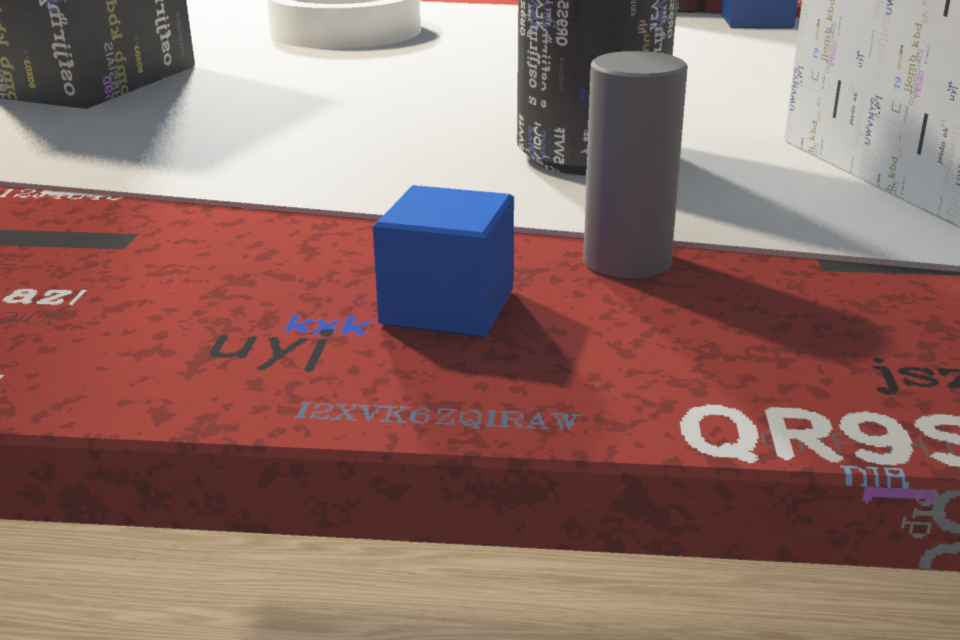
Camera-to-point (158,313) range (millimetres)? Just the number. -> 329
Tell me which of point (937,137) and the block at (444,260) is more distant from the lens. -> point (937,137)
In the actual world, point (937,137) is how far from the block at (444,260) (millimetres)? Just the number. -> 198
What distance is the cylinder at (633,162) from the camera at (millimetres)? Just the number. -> 328
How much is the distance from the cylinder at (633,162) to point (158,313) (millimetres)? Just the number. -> 155
